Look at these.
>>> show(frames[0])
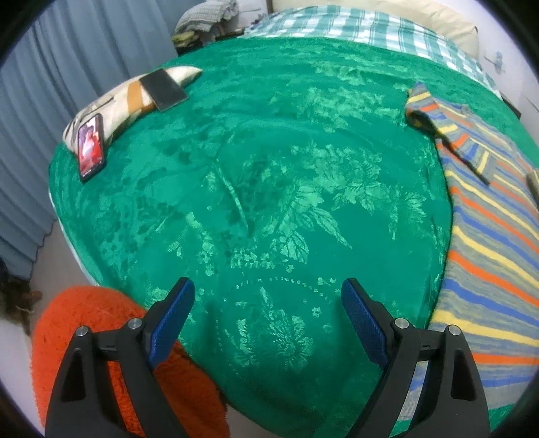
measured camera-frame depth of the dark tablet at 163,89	0.345 metres.
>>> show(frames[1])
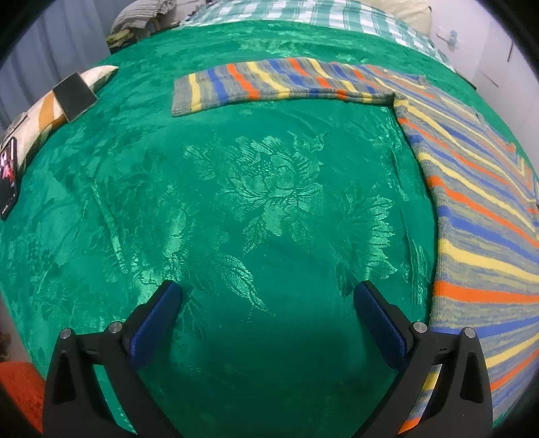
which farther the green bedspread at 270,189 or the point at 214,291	The green bedspread at 270,189.
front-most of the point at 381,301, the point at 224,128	The point at 381,301.
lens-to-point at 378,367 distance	0.077 metres.
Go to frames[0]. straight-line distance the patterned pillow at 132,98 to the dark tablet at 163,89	0.086 metres.
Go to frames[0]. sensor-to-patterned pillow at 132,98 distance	0.339 metres.
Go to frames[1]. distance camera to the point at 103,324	0.084 metres.
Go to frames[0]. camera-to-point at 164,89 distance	0.345 metres.
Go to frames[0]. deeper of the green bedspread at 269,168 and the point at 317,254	The green bedspread at 269,168.
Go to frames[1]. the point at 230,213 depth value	0.117 metres.
